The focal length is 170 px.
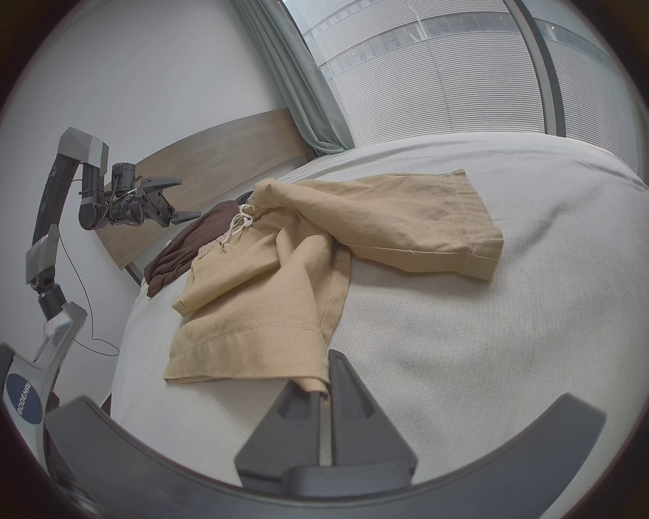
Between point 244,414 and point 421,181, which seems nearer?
point 244,414

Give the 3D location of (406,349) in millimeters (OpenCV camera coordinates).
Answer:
(42, 46, 79)

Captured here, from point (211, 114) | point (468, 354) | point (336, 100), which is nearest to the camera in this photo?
point (468, 354)

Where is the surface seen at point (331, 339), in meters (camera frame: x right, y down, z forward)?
(0.004, 0.049, 0.103)

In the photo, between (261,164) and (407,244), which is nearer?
(407,244)

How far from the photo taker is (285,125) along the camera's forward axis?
106.5cm

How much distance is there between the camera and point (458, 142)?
392mm

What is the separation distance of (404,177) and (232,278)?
26.5 centimetres

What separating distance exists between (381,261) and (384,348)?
0.06 metres

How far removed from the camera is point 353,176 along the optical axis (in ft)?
1.30

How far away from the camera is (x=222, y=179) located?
853 mm

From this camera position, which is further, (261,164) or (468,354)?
(261,164)

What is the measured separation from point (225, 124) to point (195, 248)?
0.93m

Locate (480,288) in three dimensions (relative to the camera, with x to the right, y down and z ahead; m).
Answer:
(0.094, 0.017, 0.082)

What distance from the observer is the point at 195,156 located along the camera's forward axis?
0.72 m

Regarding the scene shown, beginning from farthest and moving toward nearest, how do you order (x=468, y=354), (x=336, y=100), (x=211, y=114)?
(x=336, y=100) → (x=211, y=114) → (x=468, y=354)

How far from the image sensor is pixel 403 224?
0.12m

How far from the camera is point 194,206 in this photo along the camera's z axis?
0.77 metres

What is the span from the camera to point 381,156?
476 mm

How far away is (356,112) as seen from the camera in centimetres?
100.1

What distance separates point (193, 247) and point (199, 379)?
39.0 cm

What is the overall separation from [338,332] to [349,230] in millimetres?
75

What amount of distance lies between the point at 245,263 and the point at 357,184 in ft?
0.73
